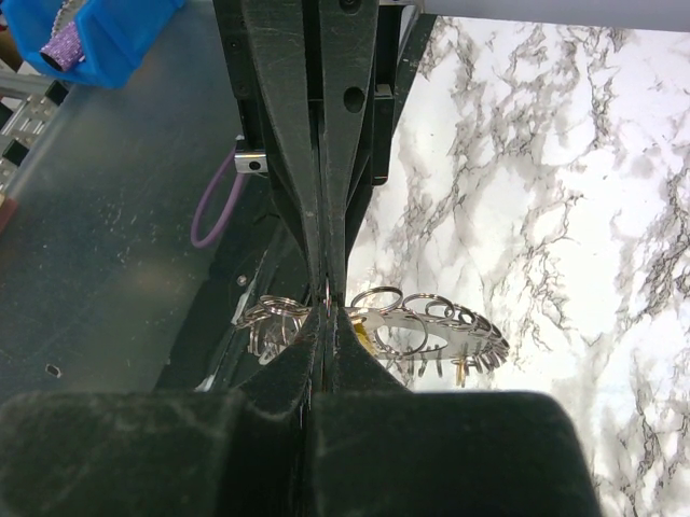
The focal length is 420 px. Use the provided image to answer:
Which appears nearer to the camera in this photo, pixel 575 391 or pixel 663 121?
pixel 575 391

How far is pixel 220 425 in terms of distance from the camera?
35mm

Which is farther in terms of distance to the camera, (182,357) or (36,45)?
(36,45)

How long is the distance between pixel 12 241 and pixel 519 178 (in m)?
0.66

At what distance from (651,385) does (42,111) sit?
88.0 centimetres

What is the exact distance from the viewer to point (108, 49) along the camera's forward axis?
606mm

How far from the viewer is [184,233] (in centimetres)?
52.3

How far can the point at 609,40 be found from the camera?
51.2 cm

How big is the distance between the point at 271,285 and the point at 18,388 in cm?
31.9

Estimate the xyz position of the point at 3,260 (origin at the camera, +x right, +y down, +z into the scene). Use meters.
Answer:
(-0.463, -0.001, 0.563)

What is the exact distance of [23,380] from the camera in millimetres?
487

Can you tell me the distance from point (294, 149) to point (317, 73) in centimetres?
3.0

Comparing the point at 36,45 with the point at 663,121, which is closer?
the point at 663,121

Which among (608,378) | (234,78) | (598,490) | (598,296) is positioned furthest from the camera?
(598,296)

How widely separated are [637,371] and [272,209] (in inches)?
16.03

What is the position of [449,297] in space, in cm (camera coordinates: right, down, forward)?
(10.3, 3.8, 43.0)

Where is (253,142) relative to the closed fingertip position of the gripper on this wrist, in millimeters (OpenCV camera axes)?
(-41, -79, 62)

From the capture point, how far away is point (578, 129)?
473mm

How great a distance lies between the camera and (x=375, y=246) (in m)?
0.47

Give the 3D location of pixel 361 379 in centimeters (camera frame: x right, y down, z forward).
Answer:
(0.3, 2.4, 8.5)

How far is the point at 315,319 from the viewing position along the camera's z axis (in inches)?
5.19

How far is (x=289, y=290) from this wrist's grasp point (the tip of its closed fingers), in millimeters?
324

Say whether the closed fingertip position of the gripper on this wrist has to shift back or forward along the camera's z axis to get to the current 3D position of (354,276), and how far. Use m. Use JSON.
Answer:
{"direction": "forward", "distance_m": 0.310}

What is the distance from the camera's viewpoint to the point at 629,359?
0.38m

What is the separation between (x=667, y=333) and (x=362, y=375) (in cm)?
40.9

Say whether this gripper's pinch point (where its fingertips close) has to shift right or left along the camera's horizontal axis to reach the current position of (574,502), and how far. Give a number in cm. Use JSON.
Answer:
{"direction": "right", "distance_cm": 2.2}

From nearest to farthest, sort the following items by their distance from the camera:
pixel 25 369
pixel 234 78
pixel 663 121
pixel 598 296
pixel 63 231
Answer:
pixel 234 78
pixel 598 296
pixel 663 121
pixel 25 369
pixel 63 231
